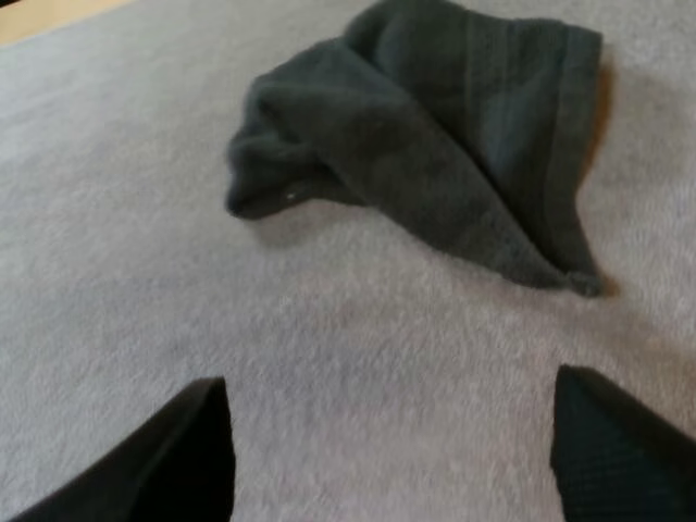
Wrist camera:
the point at (61, 432) depth value - 0.40 meters
pixel of the crumpled towel - (435, 162)
